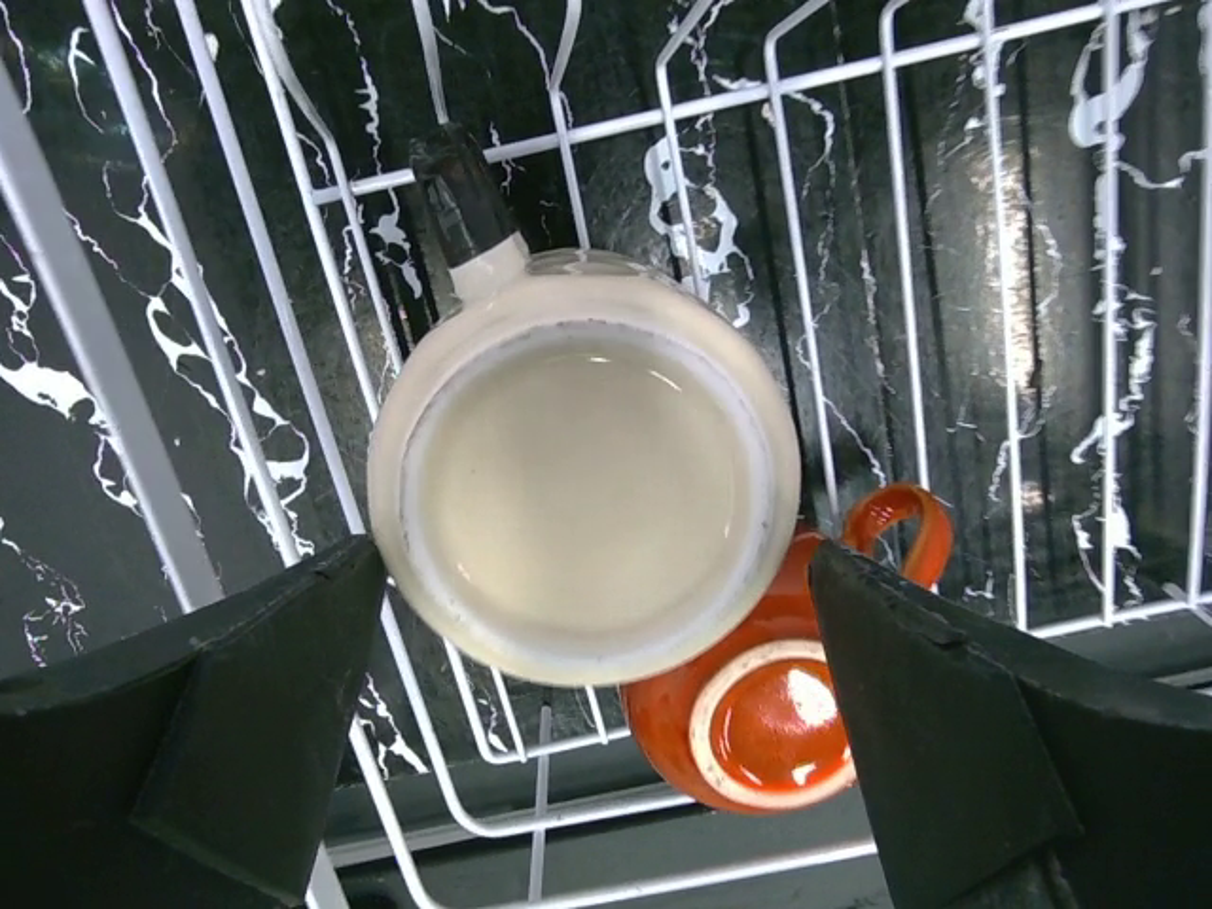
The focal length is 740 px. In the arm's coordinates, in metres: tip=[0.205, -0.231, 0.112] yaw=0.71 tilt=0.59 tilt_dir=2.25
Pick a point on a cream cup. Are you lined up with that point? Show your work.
Cream cup: at (578, 483)
Going straight down, the gripper lands at: (599, 557)
Error right in the picture ≈ -0.004 m
Error up in the picture ≈ 0.020 m
Picture right, in the arm's axes = (cos(yaw), sin(yaw)) = (cos(0.71), sin(0.71)) = (0.758, 0.652)
Picture up, in the arm's axes = (-sin(yaw), cos(yaw)) = (-0.652, 0.758)
Move = error right × picture right + error up × picture up = -0.004 × (0.758, 0.652) + 0.020 × (-0.652, 0.758) = (-0.016, 0.013) m
New position = tip + move = (0.205, -0.231) + (-0.016, 0.013) = (0.189, -0.218) m
Length of the move = √((-0.016)² + 0.013²) = 0.021 m
Lined up (within 0.02 m)? 0.021 ≥ 0.02, so no
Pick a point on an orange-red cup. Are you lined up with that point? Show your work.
Orange-red cup: at (756, 731)
Going straight down, the gripper lands at: (599, 557)
Error right in the picture ≈ 0.041 m
Error up in the picture ≈ -0.056 m
Picture right, in the arm's axes = (cos(yaw), sin(yaw)) = (cos(0.71), sin(0.71)) = (0.758, 0.652)
Picture up, in the arm's axes = (-sin(yaw), cos(yaw)) = (-0.652, 0.758)
Move = error right × picture right + error up × picture up = 0.041 × (0.758, 0.652) + (-0.056) × (-0.652, 0.758) = (0.068, -0.016) m
New position = tip + move = (0.205, -0.231) + (0.068, -0.016) = (0.273, -0.247) m
Length of the move = √(0.068² + (-0.016)²) = 0.070 m
Lined up (within 0.02 m)? 0.070 ≥ 0.02, so no
